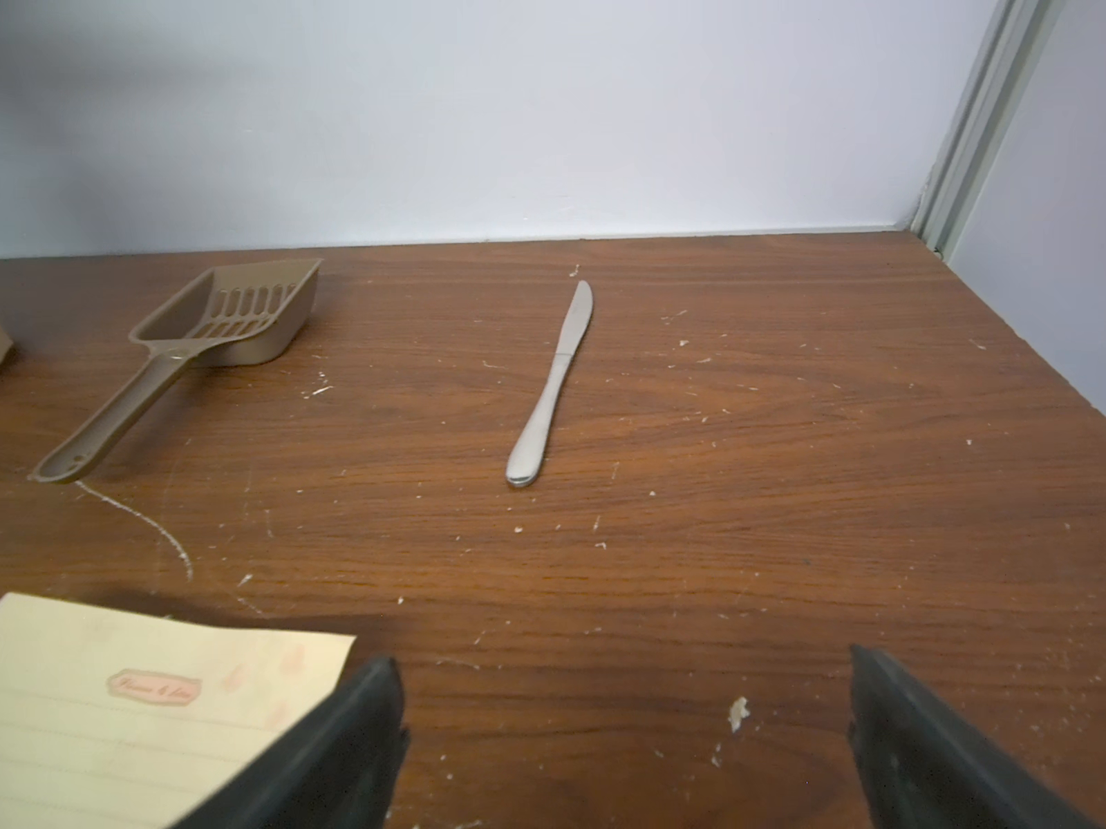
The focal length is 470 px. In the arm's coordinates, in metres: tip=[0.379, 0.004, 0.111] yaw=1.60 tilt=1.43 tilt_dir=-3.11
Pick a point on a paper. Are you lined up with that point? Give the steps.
Paper: pixel (106, 717)
Where the gripper would land if it went straight down: below the picture
Error right in the picture ≈ -0.189 m
Error up in the picture ≈ 0.035 m
Picture right, in the arm's axes = (cos(yaw), sin(yaw)) = (cos(1.60), sin(1.60)) = (-0.029, 1.000)
Picture up, in the arm's axes = (-sin(yaw), cos(yaw)) = (-1.000, -0.029)
Move = error right × picture right + error up × picture up = -0.189 × (-0.029, 1.000) + 0.035 × (-1.000, -0.029) = (-0.030, -0.190) m
Target = tip + move = (0.379, 0.004) + (-0.030, -0.190) = (0.349, -0.186) m
Distance to move = √((-0.030)² + (-0.190)²) = 0.192 m
Lined up (within 0.02 m)? 0.192 ≥ 0.02, so no
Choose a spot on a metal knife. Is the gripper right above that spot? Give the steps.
Metal knife: pixel (554, 381)
Where the gripper would land if it went straight down: below the picture
Error right in the picture ≈ -0.031 m
Error up in the picture ≈ 0.222 m
Picture right, in the arm's axes = (cos(yaw), sin(yaw)) = (cos(1.60), sin(1.60)) = (-0.029, 1.000)
Picture up, in the arm's axes = (-sin(yaw), cos(yaw)) = (-1.000, -0.029)
Move = error right × picture right + error up × picture up = -0.031 × (-0.029, 1.000) + 0.222 × (-1.000, -0.029) = (-0.221, -0.037) m
Target = tip + move = (0.379, 0.004) + (-0.221, -0.037) = (0.158, -0.033) m
Distance to move = √((-0.221)² + (-0.037)²) = 0.224 m
Lined up (within 0.02 m)? 0.224 ≥ 0.02, so no
